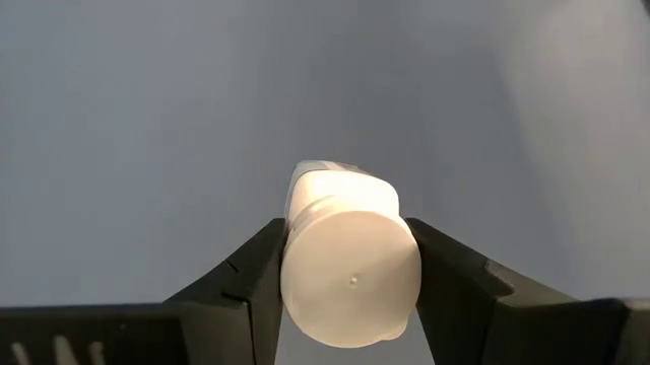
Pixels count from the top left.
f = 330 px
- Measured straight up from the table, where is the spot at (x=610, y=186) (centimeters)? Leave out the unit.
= 0.0
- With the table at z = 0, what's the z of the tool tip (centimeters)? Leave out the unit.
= 11.5
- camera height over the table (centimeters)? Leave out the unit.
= 22.3
